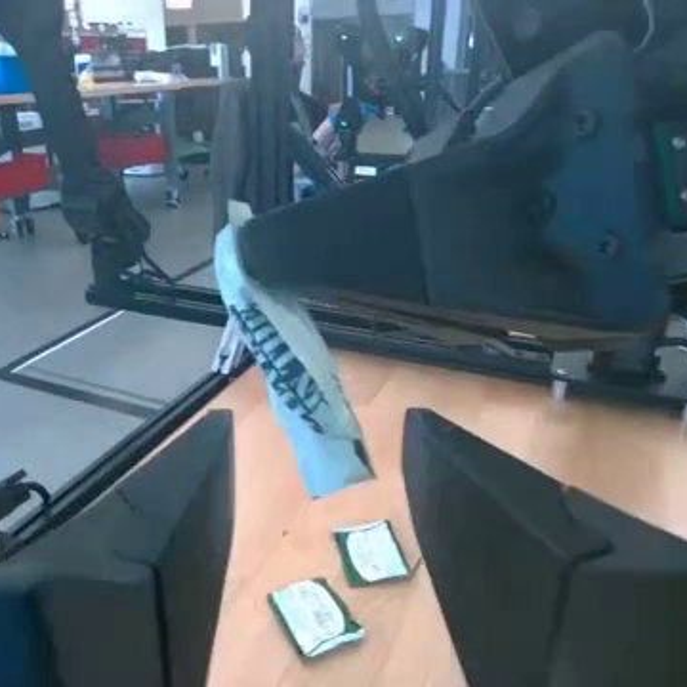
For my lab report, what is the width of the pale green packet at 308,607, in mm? It measures about 37 mm.
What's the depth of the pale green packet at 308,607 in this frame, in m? Maybe 0.354 m.
